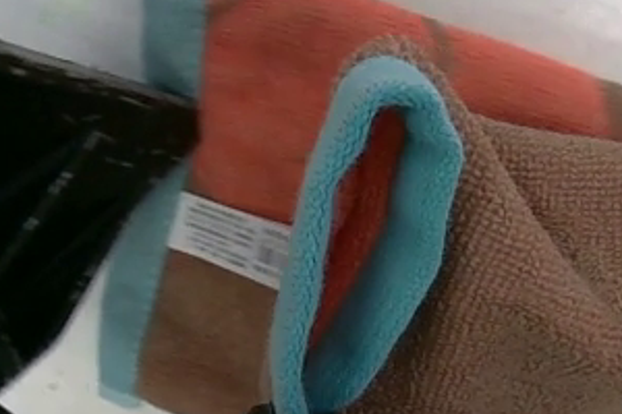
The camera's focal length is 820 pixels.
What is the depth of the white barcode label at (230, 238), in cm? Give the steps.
Actual size ≈ 1.4 cm
Edge pixels: (221, 266), (239, 212)
Apparent size = √((239 - 221)² + (266 - 212)²) = 57 px
Distance = focal length × actual size / apparent size = 820 × 1.4 / 57 = 20.1 cm
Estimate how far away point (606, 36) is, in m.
0.18
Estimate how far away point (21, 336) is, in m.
0.16
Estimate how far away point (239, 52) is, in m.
0.19
